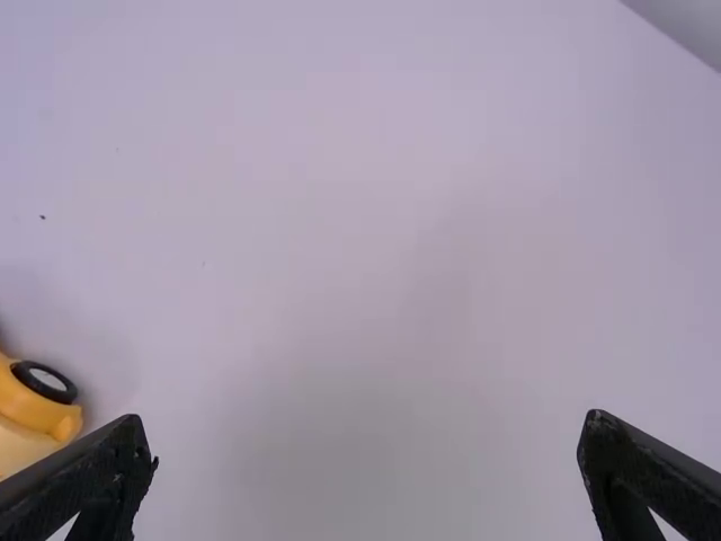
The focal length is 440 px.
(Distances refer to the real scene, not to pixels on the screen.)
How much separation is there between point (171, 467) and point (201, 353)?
0.052 metres

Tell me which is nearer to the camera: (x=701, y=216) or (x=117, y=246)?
(x=117, y=246)

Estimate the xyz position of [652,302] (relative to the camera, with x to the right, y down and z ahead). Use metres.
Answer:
(0.166, 0.015, 0.250)

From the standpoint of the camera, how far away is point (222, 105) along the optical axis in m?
0.239

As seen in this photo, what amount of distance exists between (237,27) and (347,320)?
17.9 centimetres

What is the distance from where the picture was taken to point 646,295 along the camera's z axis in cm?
25.0

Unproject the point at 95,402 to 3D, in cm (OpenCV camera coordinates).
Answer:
(-12.2, 5.8, 20.0)

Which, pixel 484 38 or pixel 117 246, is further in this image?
pixel 484 38

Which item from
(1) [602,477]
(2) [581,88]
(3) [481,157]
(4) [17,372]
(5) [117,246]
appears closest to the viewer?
(1) [602,477]

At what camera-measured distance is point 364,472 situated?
0.209 meters

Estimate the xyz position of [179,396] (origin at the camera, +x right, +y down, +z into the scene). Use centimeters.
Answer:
(-8.5, 5.6, 20.5)

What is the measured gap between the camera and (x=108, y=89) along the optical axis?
0.762 ft

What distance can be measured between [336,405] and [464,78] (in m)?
0.203

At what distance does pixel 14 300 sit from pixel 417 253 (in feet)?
0.643

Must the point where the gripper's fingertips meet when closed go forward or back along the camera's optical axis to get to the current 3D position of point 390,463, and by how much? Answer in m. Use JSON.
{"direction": "forward", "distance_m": 0.117}

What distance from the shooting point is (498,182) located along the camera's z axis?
253mm

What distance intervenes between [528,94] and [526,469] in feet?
0.706

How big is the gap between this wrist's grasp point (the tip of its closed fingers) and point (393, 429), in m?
0.128

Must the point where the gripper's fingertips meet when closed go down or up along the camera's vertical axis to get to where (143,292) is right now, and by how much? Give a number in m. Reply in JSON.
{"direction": "up", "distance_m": 0.027}

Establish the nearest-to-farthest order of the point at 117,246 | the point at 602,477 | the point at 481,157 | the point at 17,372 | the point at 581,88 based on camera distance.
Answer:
the point at 602,477 < the point at 17,372 < the point at 117,246 < the point at 481,157 < the point at 581,88

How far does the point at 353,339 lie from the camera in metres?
0.222

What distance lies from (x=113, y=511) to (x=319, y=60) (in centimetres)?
24.1

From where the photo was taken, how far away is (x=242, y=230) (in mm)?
226

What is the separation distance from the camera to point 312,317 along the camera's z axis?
0.727 ft

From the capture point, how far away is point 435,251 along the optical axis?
0.781 ft

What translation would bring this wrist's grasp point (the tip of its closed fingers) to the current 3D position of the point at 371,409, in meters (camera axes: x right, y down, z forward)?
(0.004, 0.031, 0.121)
